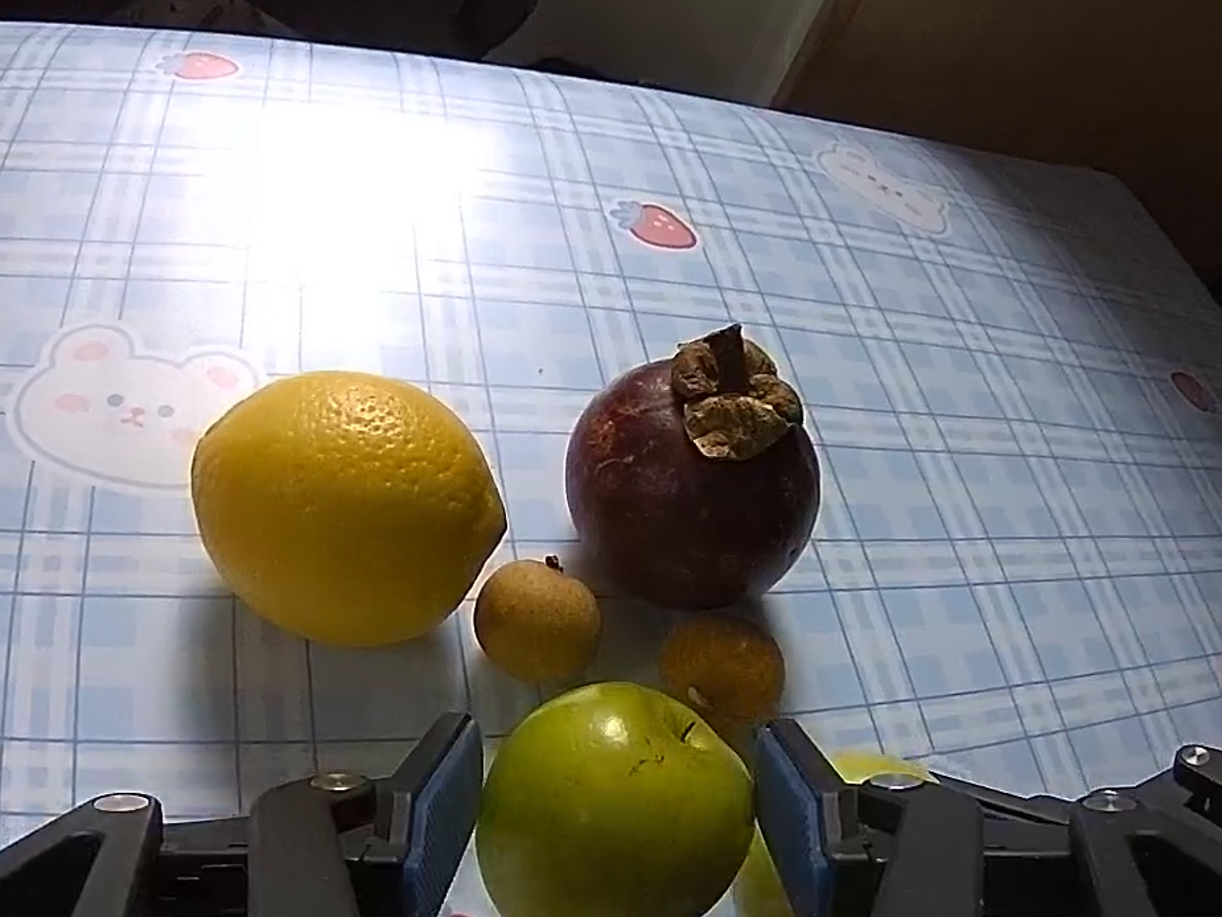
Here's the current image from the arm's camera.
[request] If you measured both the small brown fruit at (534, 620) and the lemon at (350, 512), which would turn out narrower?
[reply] small brown fruit
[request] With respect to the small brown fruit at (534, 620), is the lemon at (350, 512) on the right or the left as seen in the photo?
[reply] left
